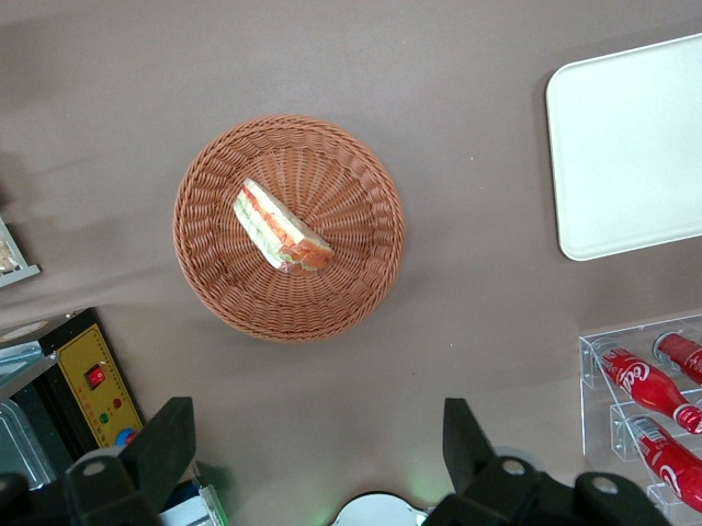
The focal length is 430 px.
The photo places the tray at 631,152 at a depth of 58 cm.
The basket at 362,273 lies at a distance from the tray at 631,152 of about 40 cm.
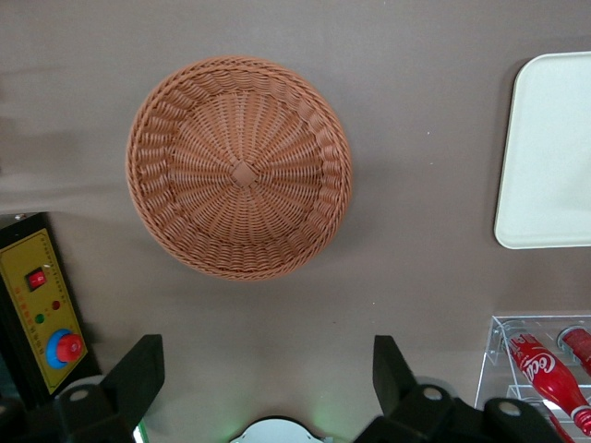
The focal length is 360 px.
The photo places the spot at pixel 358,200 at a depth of 53 cm.
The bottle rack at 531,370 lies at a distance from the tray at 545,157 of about 30 cm.
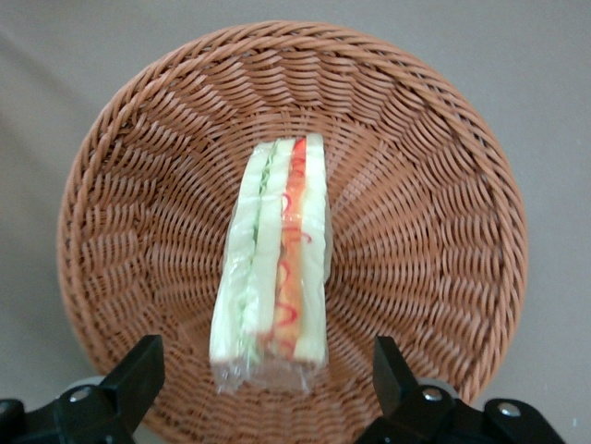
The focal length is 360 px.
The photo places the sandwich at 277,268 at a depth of 17 cm.
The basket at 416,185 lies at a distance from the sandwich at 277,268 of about 13 cm.
